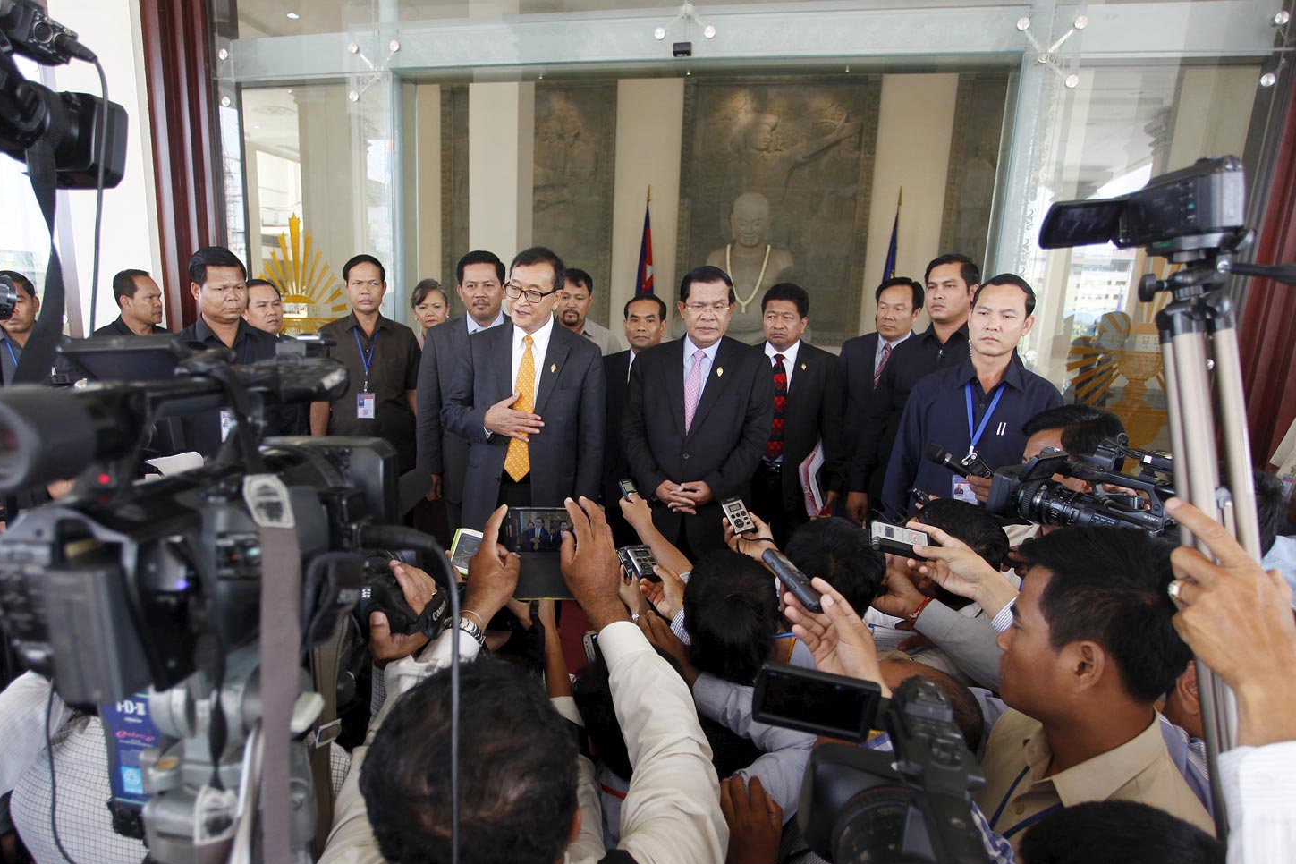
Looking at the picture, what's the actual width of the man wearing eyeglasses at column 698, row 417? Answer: 1.6 feet
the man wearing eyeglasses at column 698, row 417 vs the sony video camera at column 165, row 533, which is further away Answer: The man wearing eyeglasses
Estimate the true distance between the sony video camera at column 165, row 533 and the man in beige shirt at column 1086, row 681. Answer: 3.9 feet
